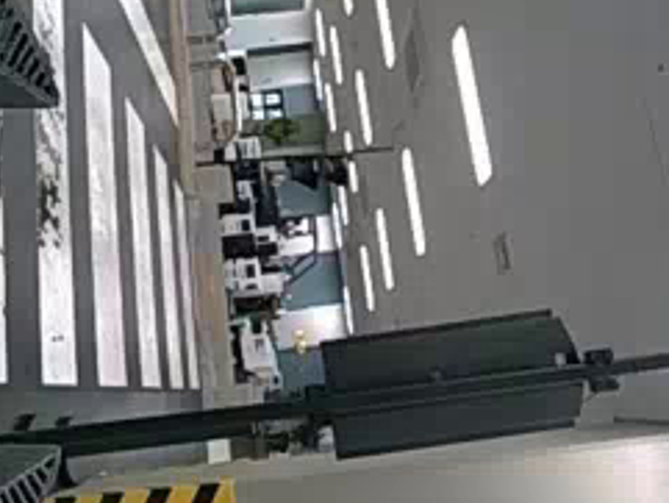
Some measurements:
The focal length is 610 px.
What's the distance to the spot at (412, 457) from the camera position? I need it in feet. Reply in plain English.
Along the camera's viewing axis, the spot at (412, 457) is 8.1 feet out.

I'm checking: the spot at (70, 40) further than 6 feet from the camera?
Yes.

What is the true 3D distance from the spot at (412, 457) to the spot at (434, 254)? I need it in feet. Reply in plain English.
The distance separating the spot at (412, 457) and the spot at (434, 254) is roughly 13.8 feet.

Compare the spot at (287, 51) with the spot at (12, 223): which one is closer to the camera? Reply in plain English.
In the comparison between the spot at (287, 51) and the spot at (12, 223), the closer to the camera is the spot at (12, 223).

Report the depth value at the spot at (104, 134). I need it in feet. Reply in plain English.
The range from the camera to the spot at (104, 134) is 12.7 feet.

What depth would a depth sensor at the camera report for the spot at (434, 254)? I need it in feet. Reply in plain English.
The distance from the camera to the spot at (434, 254) is 21.5 feet.

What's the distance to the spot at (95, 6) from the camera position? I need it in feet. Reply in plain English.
Measured from the camera, the spot at (95, 6) is 13.3 feet away.

